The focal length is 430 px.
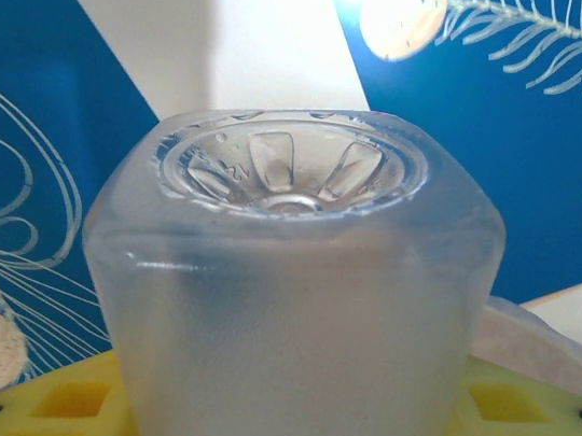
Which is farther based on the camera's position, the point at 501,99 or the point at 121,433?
the point at 501,99

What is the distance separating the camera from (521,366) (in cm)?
23.5

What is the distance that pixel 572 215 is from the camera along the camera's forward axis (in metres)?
0.348

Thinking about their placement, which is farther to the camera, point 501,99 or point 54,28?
point 501,99

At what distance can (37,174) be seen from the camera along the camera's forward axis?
0.275 metres

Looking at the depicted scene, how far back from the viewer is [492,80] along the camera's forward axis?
270 mm

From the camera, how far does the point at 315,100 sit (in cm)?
26.6

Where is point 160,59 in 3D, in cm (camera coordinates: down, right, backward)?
(-9.1, -7.6, -24.1)

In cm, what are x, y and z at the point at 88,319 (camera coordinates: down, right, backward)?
(8.8, -17.5, -36.3)

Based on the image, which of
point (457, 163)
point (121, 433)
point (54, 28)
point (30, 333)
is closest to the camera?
point (121, 433)

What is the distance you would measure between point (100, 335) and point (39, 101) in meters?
0.219

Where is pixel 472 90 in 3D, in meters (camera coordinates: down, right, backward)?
(-0.082, 0.118, -0.274)

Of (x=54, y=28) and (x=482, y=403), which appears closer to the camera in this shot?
(x=482, y=403)

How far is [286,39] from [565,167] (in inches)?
9.10

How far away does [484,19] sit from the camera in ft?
0.812

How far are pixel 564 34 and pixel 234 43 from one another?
0.201 m

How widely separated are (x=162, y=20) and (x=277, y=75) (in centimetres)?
7.1

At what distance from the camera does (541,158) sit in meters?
0.311

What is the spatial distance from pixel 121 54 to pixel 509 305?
10.30 inches

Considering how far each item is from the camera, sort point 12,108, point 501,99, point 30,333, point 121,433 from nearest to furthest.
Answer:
point 121,433
point 12,108
point 501,99
point 30,333

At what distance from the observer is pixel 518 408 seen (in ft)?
0.225

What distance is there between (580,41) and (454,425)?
0.289 m

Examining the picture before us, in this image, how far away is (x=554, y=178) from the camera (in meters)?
0.323
